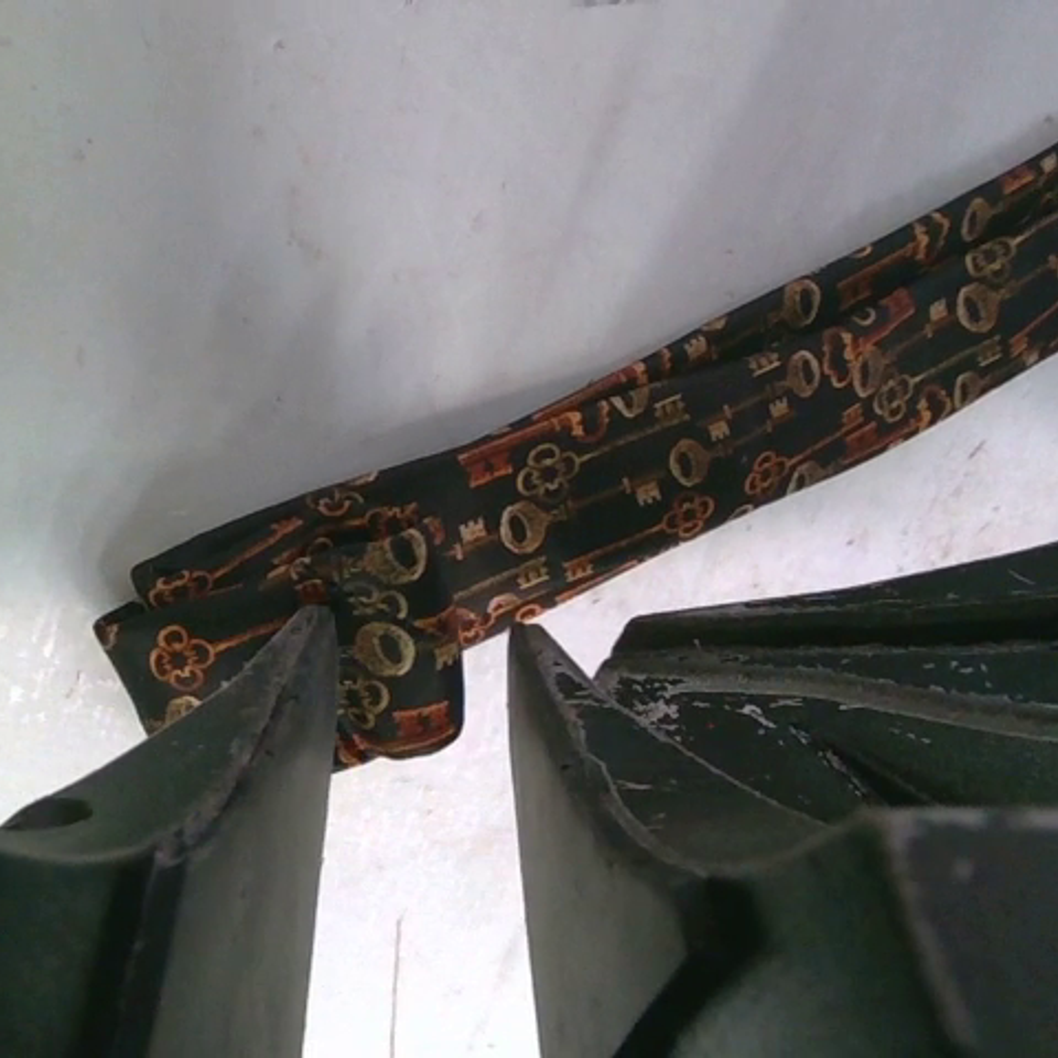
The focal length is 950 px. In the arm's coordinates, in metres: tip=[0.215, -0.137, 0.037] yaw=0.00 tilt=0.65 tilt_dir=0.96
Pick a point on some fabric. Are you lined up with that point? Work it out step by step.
Fabric: at (459, 541)
Where the gripper would land if it went straight down: (388, 615)
Gap right in the picture ≈ 0.018 m
Gap up in the picture ≈ 0.007 m
Picture right, in the arm's axes = (cos(yaw), sin(yaw)) = (cos(0.00), sin(0.00)) = (1.000, 0.000)
Picture up, in the arm's axes = (-sin(yaw), cos(yaw)) = (0.000, 1.000)
Move = gap right × picture right + gap up × picture up = 0.018 × (1.000, 0.000) + 0.007 × (0.000, 1.000) = (0.018, 0.007) m
Goal = tip + move = (0.215, -0.137) + (0.018, 0.007) = (0.233, -0.130) m
Distance to move = √(0.018² + 0.007²) = 0.019 m
Lined up (within 0.02 m)? 0.019 < 0.02, so yes
